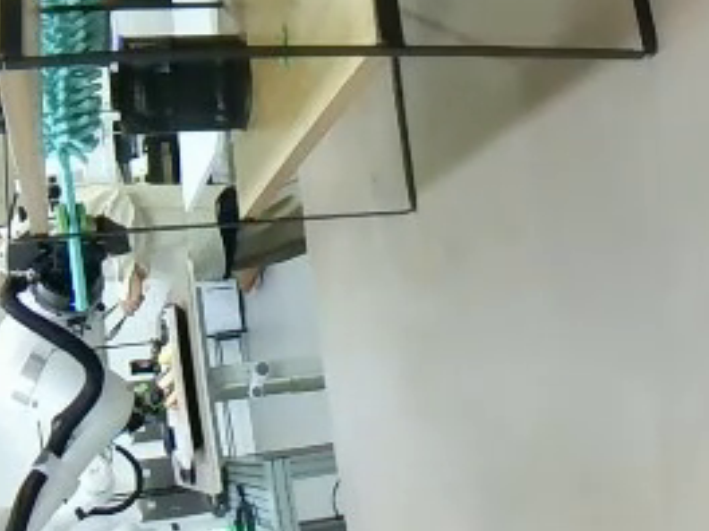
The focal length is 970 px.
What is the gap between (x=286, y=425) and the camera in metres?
3.342

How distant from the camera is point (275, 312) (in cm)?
357.6

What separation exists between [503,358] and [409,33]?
0.320m

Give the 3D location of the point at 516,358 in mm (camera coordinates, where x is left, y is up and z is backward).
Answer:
(-119, -69, -705)

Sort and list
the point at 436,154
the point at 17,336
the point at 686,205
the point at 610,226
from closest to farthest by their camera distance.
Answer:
the point at 686,205 → the point at 610,226 → the point at 436,154 → the point at 17,336

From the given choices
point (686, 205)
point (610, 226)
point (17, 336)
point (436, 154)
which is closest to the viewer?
point (686, 205)

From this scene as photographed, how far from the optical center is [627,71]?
21.07 inches

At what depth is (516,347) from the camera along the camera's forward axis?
0.704 metres

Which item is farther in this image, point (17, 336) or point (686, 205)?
point (17, 336)

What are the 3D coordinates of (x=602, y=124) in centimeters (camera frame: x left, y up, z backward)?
(-14.9, 8.6, -56.5)

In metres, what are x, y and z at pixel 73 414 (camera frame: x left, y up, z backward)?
(0.322, -0.166, -1.058)

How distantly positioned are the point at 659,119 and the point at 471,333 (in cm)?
31.4

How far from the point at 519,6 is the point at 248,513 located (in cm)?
231.9

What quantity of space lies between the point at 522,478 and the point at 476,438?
0.082 meters

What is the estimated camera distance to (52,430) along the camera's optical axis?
3.471 ft

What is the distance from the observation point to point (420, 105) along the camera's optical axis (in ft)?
2.783

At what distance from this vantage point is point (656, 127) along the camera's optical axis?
1.681 feet

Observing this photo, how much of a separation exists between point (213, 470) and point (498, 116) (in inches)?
74.16

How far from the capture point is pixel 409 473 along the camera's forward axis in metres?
0.966

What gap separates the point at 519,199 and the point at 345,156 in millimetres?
425

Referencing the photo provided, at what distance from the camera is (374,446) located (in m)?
1.076

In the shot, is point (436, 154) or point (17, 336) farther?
point (17, 336)
